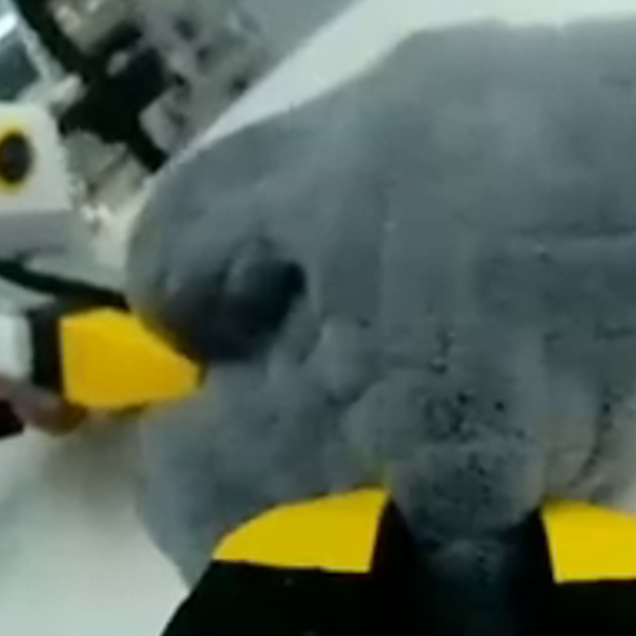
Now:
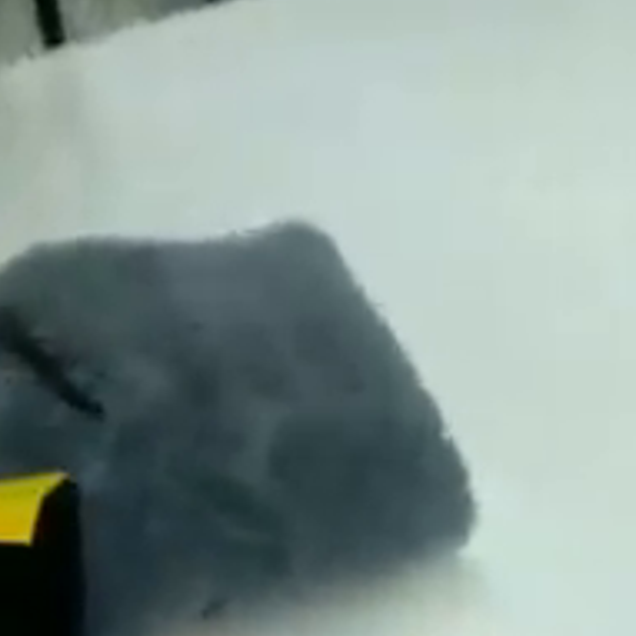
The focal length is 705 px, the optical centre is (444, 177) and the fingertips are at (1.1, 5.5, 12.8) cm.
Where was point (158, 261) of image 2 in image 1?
[338, 105]
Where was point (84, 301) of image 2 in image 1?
[292, 191]
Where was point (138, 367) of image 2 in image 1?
[387, 219]
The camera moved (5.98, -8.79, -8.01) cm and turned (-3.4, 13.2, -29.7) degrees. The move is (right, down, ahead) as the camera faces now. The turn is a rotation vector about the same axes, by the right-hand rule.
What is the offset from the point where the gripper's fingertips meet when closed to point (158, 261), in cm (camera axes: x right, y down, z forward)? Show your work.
Match in image 1: (338, 105)
Lens distortion: significant, but it mostly cancels in the depth
With the camera's turn undone = (338, 105) rotated by (3.4, -13.2, 29.7) degrees = (234, -30)
Parallax in y = -30 - 261 = -291 px
Pixels from centre = -30 - 177 = -207 px
Depth = (focal length * move down - pixels from centre * move ahead) / parallax = (705 * (-8.79) - (-207) * (-8.01)) / (-291) = (-6196.95 - 1658.07) / (-291) = -7855.02 / (-291) = 27.0 cm
Right of the camera: about -11.7 cm
Down from the camera: about 3.4 cm
From the fingertips = (right, down, depth) - fingertips = (-11.7, 3.4, 27.0) - (1.1, 5.5, 12.8) = (-12.8, -2.1, 14.2) cm
Is that point where the fingertips would close? no
